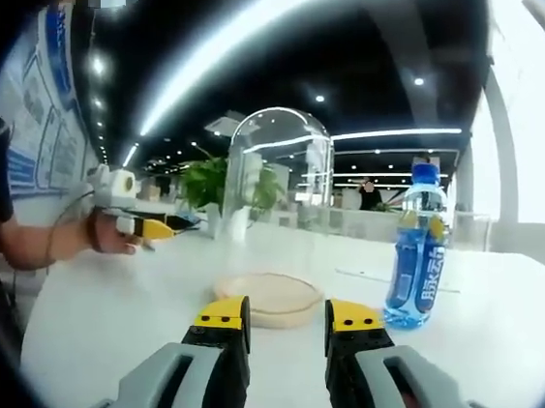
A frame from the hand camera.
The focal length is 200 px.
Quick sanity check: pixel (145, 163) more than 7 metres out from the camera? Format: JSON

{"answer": false}

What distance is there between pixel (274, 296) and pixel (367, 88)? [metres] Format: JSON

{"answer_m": 3.18}

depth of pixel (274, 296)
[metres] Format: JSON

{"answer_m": 0.27}

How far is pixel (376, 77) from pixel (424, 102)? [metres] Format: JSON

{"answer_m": 0.99}

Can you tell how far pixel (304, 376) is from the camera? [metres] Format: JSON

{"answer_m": 0.12}

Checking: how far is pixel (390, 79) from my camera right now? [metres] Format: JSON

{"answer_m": 2.13}

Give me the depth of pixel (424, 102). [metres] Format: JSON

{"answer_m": 2.29}

